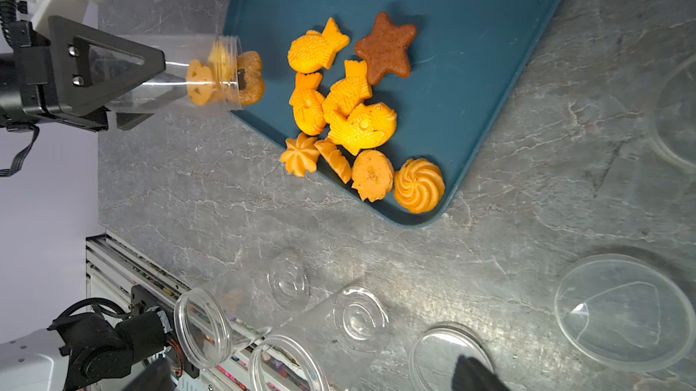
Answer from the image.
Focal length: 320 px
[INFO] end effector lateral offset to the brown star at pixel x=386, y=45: right by 57 millimetres
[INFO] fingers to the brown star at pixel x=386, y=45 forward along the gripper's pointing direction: 221 millimetres
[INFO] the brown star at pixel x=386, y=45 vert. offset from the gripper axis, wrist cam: up by 72 millimetres
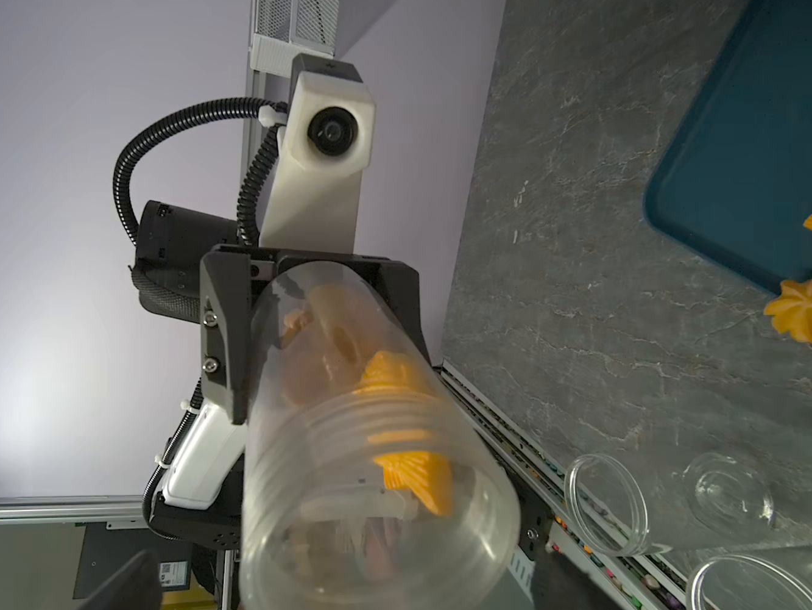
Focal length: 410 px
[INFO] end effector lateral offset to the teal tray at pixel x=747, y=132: right by 304 millimetres
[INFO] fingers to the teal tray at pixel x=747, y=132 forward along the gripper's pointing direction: 287 millimetres
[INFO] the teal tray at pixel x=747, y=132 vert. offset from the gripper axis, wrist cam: up by 82 millimetres
